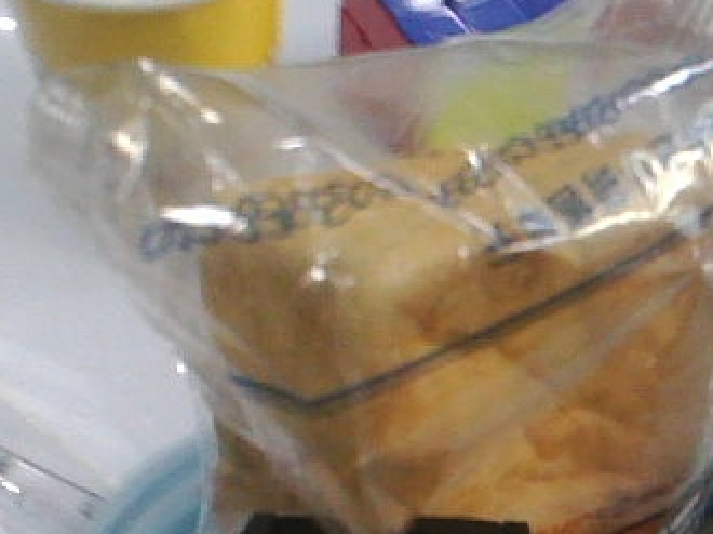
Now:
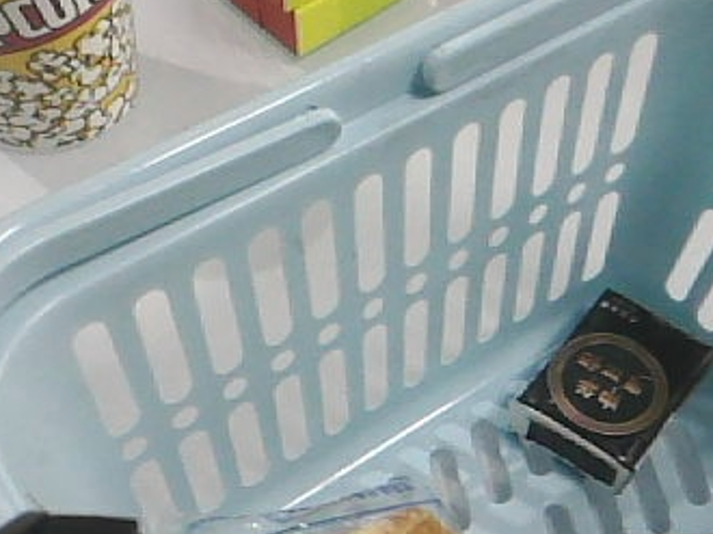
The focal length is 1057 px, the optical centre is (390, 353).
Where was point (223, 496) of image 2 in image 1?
out of view
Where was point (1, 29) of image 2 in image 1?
hidden
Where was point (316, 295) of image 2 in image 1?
hidden
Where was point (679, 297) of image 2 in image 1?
out of view
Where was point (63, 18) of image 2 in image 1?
hidden
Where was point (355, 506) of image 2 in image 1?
out of view
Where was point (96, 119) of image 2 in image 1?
hidden
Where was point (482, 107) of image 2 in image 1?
hidden
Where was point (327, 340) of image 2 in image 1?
hidden
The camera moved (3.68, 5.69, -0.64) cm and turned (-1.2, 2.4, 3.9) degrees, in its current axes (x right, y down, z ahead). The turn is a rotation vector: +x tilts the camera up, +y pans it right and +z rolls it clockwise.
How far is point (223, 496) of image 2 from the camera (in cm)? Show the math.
In image 1: out of view, so can't triangulate
Depth ≈ 39.6 cm
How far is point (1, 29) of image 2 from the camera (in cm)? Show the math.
In image 1: hidden, so can't triangulate
Depth ≈ 45.5 cm
